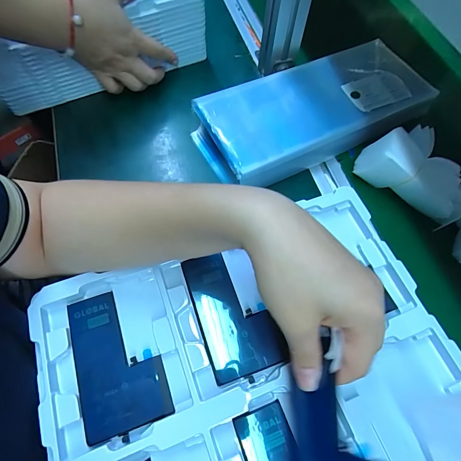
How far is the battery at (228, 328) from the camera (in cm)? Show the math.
Edge pixels: (207, 256), (248, 378)
Actual size: about 11.3 cm
Size in the image = sqrt((248 - 207)^2 + (378 - 256)^2) = 129 px
Focal length: about 310 px
Distance from the camera = focal length * actual size / size in the image = 310 * 11.3 / 129 = 27.2 cm
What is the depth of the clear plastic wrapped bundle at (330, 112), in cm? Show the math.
Edge pixels: (200, 151), (425, 79)
Actual size: about 30.7 cm
Size in the image = sqrt((425 - 200)^2 + (151 - 79)^2) = 236 px
Distance from the camera = focal length * actual size / size in the image = 310 * 30.7 / 236 = 40.3 cm
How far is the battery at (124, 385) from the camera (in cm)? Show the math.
Edge pixels: (98, 295), (132, 430)
Actual size: about 11.3 cm
Size in the image = sqrt((132 - 98)^2 + (430 - 295)^2) = 139 px
Distance from the camera = focal length * actual size / size in the image = 310 * 11.3 / 139 = 25.2 cm
